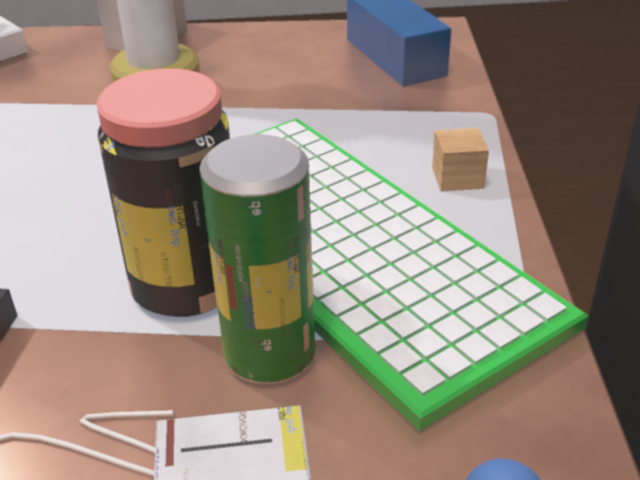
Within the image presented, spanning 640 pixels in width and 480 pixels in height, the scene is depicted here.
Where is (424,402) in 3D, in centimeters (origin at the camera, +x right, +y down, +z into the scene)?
(5.5, 8.5, 43.2)

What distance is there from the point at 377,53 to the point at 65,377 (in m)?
0.446

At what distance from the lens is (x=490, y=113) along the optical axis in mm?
708

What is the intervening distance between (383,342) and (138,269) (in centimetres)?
15.0

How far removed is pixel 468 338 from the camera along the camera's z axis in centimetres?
46.5

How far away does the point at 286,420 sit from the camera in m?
0.345

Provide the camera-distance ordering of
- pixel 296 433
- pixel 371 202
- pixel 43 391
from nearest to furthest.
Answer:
1. pixel 296 433
2. pixel 43 391
3. pixel 371 202

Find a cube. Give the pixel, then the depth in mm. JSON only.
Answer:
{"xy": [459, 159], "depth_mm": 598}

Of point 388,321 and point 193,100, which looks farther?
point 388,321

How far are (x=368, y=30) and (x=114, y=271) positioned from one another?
1.215 ft

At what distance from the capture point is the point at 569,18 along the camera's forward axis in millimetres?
3144

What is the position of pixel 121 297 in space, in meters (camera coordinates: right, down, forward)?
(-0.126, 0.036, 0.526)

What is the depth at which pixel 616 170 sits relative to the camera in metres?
2.291

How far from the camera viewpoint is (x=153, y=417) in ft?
1.466

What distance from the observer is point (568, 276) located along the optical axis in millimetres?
1932

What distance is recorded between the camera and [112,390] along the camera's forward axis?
1.519 ft

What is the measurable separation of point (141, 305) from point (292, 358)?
11.2 cm

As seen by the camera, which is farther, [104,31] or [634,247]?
[634,247]
